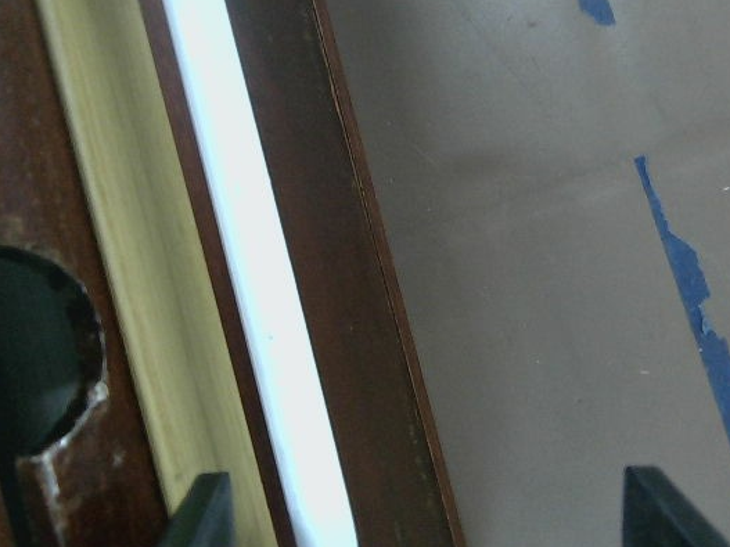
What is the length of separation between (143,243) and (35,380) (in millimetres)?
36

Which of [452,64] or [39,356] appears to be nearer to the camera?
[39,356]

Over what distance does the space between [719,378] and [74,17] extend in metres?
0.246

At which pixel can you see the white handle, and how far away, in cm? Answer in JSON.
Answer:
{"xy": [250, 267], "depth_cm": 13.1}

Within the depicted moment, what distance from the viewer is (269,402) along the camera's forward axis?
133mm

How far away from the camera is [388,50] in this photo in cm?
28.5

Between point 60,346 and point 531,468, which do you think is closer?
point 60,346

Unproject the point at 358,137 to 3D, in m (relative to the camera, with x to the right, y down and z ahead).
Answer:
(-0.003, -0.063, 0.296)

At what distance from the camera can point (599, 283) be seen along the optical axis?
260mm

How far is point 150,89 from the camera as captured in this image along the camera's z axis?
0.514ft

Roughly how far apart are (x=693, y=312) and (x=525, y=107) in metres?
0.104

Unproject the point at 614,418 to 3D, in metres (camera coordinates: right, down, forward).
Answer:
(0.103, 0.060, 0.266)

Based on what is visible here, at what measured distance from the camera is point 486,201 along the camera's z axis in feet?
0.905

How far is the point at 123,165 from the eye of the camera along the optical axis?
0.144 metres

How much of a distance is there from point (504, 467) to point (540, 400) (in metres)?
0.037

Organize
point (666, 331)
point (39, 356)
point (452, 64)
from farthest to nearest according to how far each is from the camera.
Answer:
1. point (452, 64)
2. point (666, 331)
3. point (39, 356)

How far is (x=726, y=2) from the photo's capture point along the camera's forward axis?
22.5 centimetres

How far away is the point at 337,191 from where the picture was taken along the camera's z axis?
271mm
